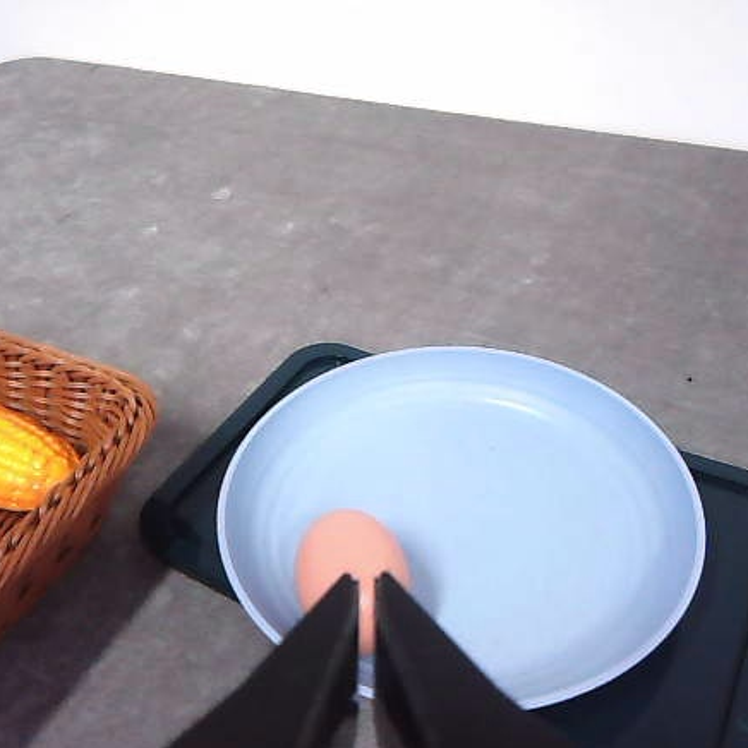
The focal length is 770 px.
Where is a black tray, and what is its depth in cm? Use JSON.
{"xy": [675, 728], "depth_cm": 27.4}
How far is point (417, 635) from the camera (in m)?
0.10
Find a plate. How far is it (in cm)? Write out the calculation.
Pixel: (541, 505)
Endpoints: (235, 454), (699, 577)
Span in the image = sqrt((699 - 235)**2 + (577 - 454)**2) = 480 px
Actual span ~ 19.6 cm
Distance = focal length * actual span / span in the image = 770 * 19.6 / 480 = 31.4 cm
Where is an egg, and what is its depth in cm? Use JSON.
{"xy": [350, 541], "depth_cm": 29.3}
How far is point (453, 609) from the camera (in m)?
0.31
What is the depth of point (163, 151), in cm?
66.6
